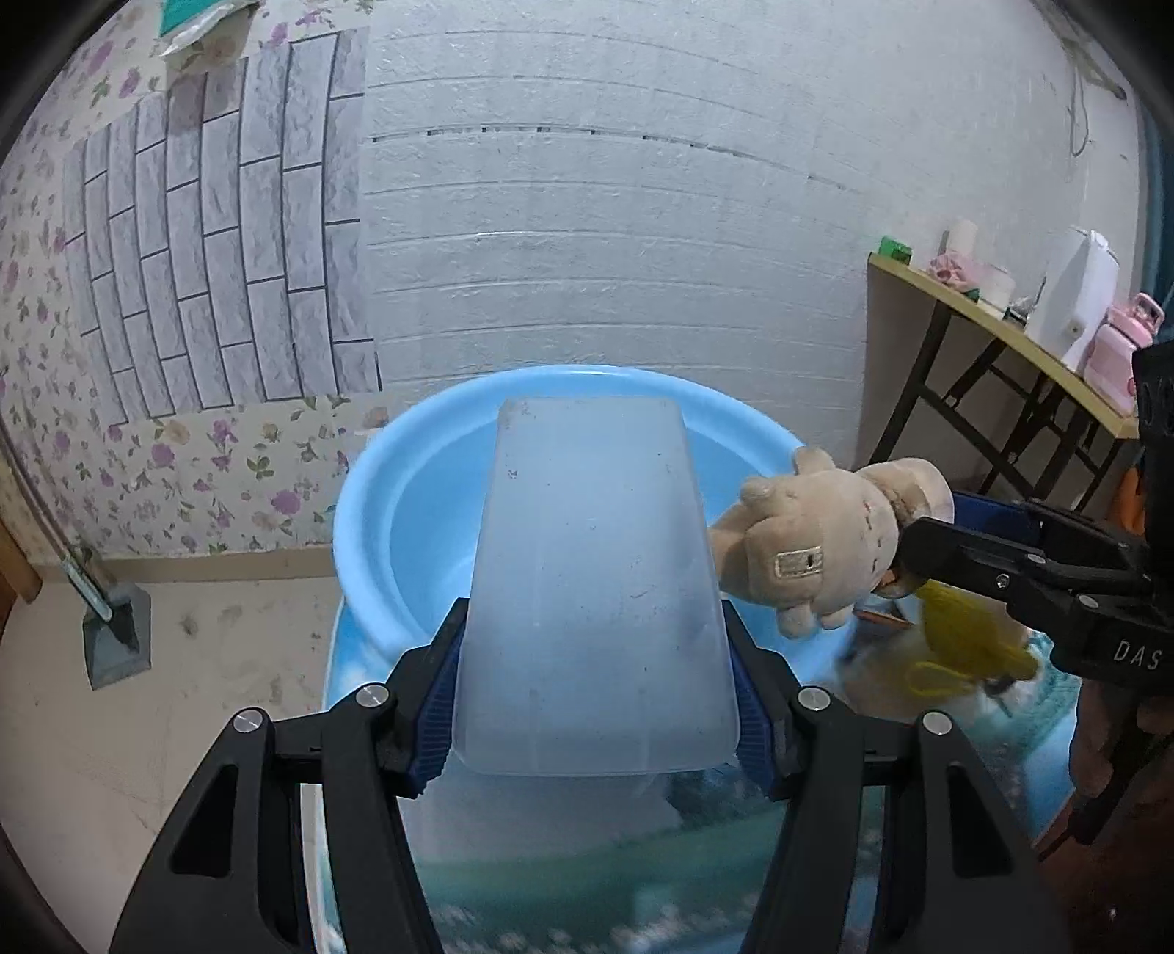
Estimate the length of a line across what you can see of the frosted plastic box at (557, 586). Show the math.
Real size ≈ 5.8 cm
Edges: (472, 588), (716, 584)
Apparent size = √((716 - 472)² + (588 - 584)²) = 244 px
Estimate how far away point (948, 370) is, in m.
0.853
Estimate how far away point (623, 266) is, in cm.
62.1
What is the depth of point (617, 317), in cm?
67.6
